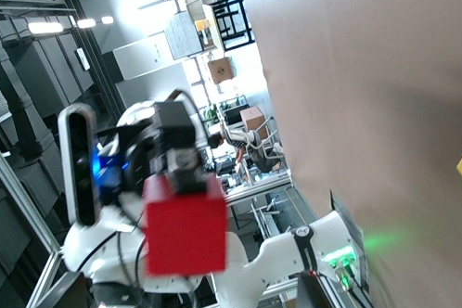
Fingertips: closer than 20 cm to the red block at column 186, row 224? Yep
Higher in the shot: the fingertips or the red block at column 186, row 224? The red block at column 186, row 224
